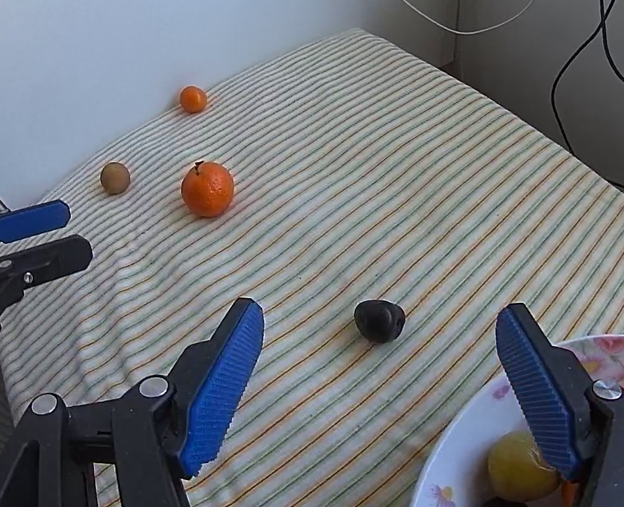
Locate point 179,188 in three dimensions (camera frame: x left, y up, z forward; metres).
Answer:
(0.103, 0.048, 0.298)

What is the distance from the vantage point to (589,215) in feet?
0.73

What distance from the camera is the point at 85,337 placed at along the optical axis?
0.23 metres

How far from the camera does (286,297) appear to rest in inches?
9.32

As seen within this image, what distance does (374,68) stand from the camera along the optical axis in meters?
0.34

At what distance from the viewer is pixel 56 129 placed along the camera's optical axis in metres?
0.31

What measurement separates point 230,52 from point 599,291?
0.38 meters

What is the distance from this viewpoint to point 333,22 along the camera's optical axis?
0.40 metres

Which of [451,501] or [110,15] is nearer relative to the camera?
[451,501]

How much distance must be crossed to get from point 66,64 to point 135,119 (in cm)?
9.5

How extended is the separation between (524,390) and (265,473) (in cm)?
14.2

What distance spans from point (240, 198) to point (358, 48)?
209 mm

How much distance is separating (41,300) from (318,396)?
224 millimetres

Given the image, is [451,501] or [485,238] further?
[485,238]

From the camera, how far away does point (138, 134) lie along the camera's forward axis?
35.2 centimetres

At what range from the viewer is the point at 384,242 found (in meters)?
0.24

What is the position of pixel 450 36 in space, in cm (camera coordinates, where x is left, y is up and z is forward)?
(-19.6, 31.5, 50.2)

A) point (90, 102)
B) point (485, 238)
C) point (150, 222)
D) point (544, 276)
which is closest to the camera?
point (544, 276)

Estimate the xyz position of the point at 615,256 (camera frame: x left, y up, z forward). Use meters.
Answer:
(-0.188, -0.008, 0.202)

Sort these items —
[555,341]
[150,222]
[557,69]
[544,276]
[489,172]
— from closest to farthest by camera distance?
[555,341] < [544,276] < [489,172] < [150,222] < [557,69]

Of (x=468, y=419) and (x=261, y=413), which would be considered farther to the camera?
(x=261, y=413)

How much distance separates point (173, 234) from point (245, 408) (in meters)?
0.13

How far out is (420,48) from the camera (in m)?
0.49
